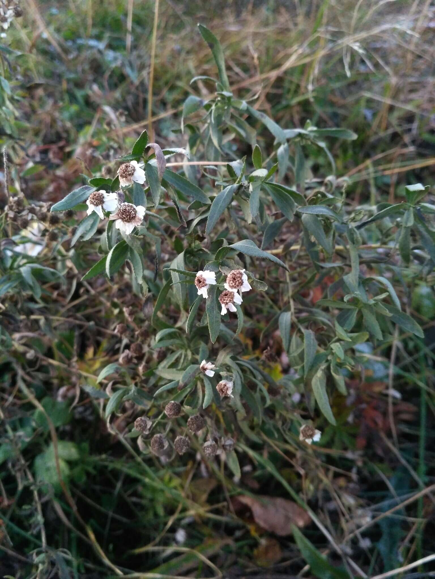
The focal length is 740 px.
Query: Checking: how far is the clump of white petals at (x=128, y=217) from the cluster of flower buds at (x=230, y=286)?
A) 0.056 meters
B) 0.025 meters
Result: A) 0.056 meters
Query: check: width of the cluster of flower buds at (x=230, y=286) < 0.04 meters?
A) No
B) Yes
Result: B) Yes
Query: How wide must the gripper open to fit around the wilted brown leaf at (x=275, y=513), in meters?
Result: 0.022 meters
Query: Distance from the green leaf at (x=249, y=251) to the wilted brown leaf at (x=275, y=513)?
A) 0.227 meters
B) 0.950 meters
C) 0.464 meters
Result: A) 0.227 meters
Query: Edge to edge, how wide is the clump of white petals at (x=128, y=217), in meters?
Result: 0.015 meters
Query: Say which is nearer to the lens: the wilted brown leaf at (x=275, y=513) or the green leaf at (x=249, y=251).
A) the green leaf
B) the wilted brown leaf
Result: A) the green leaf
